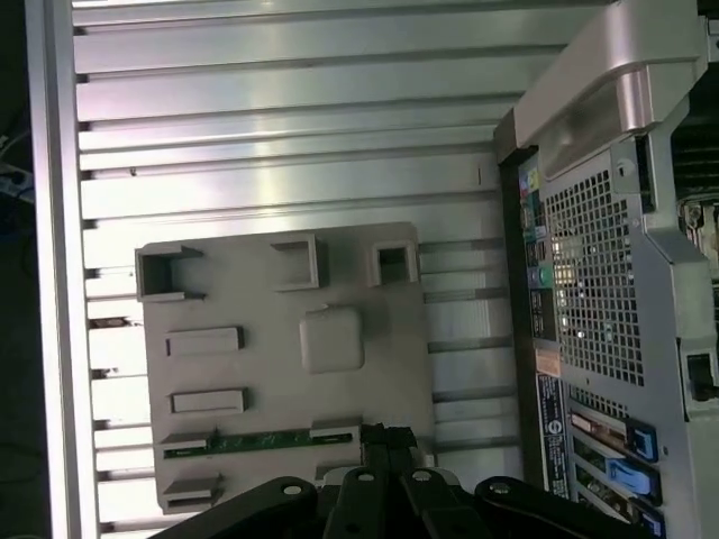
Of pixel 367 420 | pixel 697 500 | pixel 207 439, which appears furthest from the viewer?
pixel 367 420

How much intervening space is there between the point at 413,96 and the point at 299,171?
112 millimetres

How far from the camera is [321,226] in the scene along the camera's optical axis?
0.36 m

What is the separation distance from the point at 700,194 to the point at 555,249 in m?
0.15

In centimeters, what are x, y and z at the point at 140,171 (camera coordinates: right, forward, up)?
(-17.4, 35.6, 8.5)

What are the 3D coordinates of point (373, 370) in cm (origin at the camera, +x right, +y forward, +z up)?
(1.2, 34.6, -7.3)

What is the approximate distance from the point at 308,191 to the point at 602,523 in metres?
0.30

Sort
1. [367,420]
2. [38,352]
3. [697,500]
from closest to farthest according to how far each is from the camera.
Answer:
[697,500] < [367,420] < [38,352]

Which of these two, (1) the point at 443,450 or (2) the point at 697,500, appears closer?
(2) the point at 697,500

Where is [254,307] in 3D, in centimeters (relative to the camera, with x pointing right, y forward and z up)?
(-8.0, 34.4, -2.4)

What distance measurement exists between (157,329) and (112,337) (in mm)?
41

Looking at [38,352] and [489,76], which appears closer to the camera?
[489,76]

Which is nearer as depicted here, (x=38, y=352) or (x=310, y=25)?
(x=310, y=25)

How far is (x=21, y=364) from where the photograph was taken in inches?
46.23

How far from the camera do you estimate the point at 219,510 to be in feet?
0.32

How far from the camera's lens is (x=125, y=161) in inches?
14.00

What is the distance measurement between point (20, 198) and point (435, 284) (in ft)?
4.20

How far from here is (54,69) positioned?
0.36 metres

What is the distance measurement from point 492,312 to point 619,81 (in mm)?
194

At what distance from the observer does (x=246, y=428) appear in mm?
341

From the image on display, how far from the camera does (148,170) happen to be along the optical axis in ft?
1.17

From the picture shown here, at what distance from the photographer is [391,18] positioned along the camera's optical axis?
36.4 centimetres

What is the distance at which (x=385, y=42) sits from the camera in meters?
0.36
